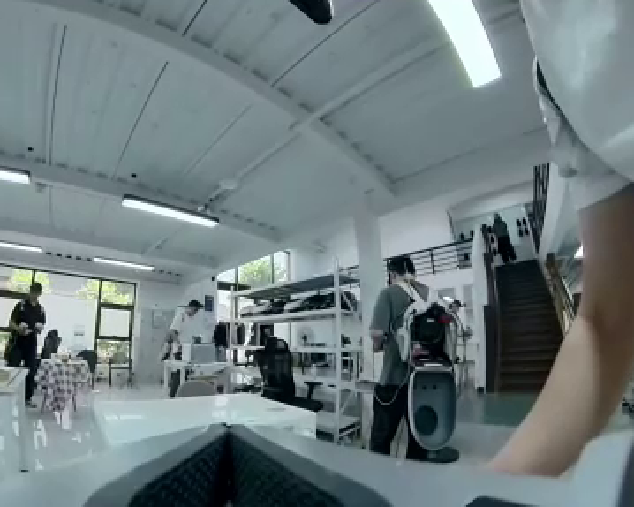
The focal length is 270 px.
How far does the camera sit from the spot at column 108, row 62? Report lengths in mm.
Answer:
1355
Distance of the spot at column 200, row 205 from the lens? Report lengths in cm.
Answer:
350.9
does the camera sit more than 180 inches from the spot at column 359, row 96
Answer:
no
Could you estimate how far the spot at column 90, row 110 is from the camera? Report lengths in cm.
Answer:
165.0
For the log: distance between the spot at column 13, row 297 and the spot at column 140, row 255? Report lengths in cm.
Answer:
293.1
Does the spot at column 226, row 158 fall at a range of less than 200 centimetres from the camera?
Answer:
no
